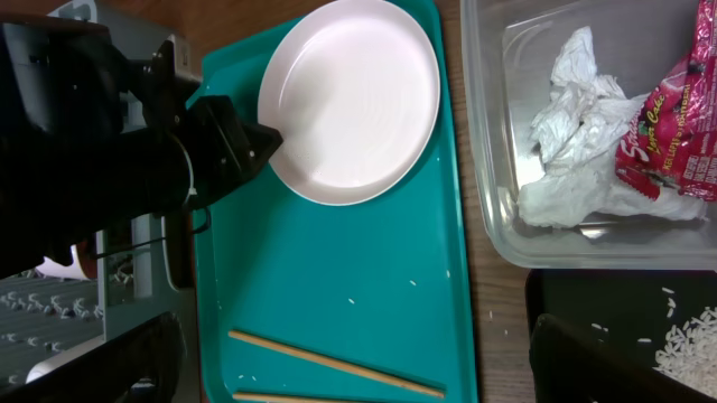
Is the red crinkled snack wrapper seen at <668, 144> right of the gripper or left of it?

right

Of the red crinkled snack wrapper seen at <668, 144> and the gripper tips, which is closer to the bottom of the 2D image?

the gripper tips

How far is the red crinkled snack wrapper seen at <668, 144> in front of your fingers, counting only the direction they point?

around 4.9 in

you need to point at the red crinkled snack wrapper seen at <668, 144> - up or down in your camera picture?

up

